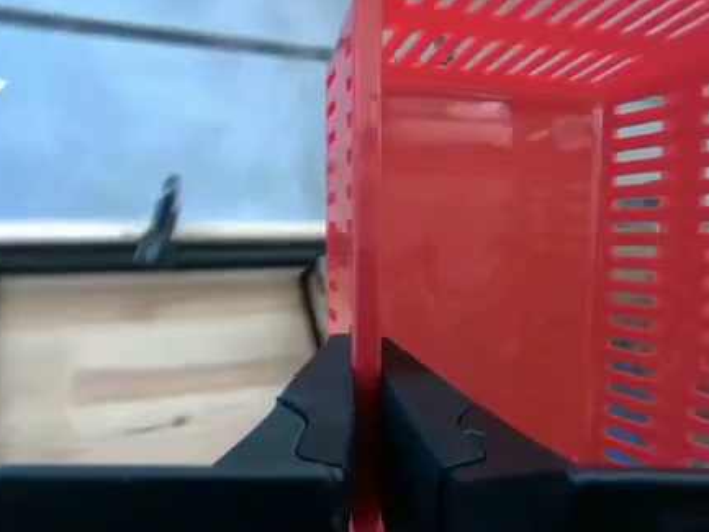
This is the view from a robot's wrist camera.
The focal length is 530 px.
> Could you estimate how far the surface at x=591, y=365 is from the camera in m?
Looks like 0.21 metres.
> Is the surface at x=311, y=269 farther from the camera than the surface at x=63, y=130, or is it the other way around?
That's the surface at x=63, y=130.
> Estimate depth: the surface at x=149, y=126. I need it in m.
Estimated at 1.50 metres.
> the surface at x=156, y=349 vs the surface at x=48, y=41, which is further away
The surface at x=48, y=41 is the farther one.
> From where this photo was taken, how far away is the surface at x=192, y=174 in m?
Looks like 1.47 metres.
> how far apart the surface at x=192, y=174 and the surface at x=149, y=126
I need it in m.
About 0.20 metres, straight-line.
